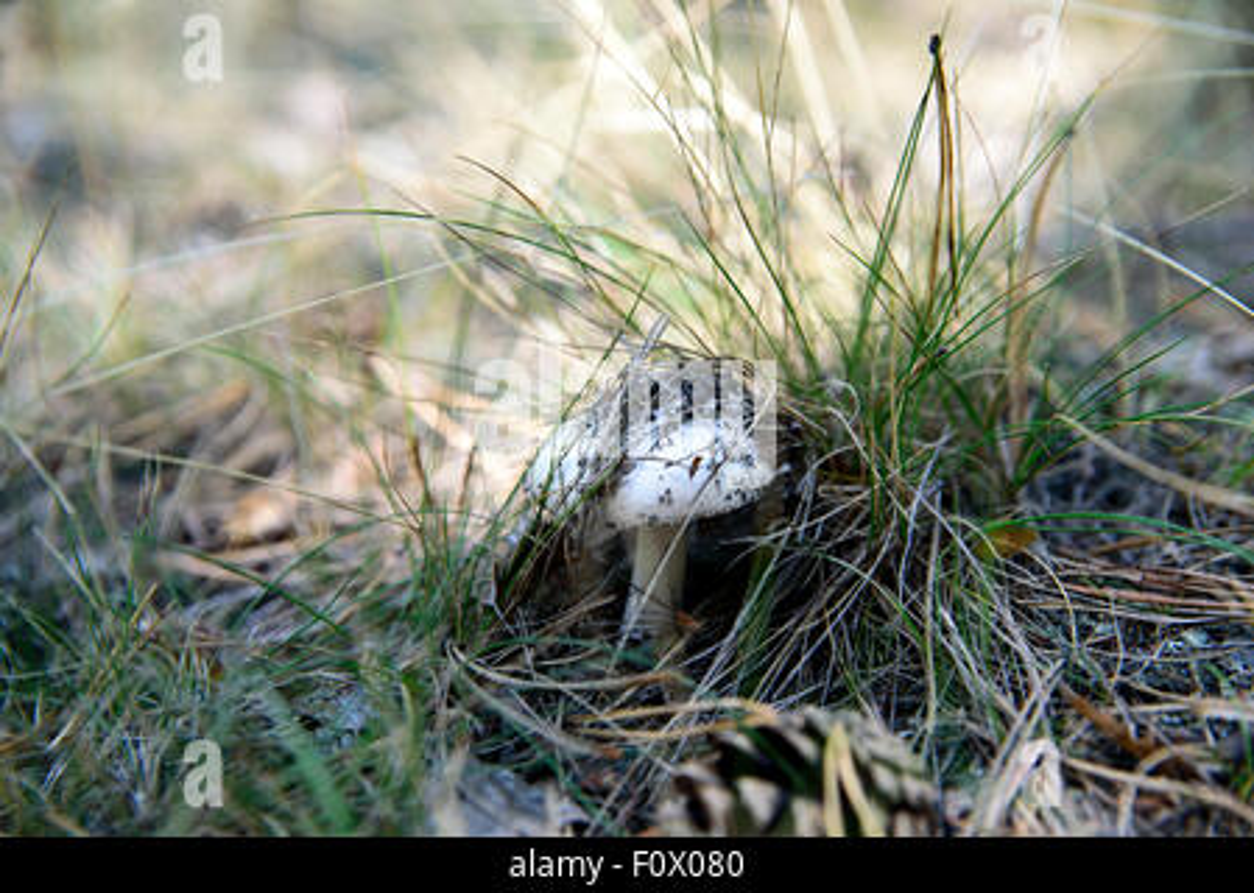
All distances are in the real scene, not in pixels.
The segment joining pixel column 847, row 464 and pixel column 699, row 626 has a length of two inches.
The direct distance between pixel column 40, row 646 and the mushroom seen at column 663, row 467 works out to six inches.
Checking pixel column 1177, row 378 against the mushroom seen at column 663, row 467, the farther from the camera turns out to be pixel column 1177, row 378.
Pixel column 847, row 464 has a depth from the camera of nine inches.
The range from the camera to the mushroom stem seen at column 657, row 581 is nine inches.
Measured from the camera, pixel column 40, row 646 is ten inches away.
